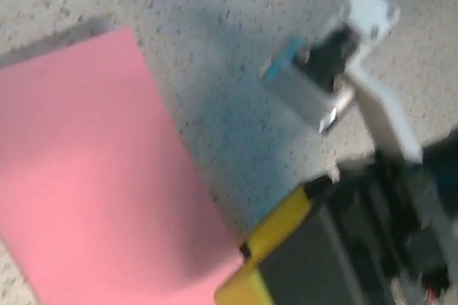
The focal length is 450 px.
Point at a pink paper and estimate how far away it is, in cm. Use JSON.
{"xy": [62, 140], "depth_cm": 20.5}
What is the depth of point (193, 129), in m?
0.253
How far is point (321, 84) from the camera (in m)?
0.183
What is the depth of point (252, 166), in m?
0.280
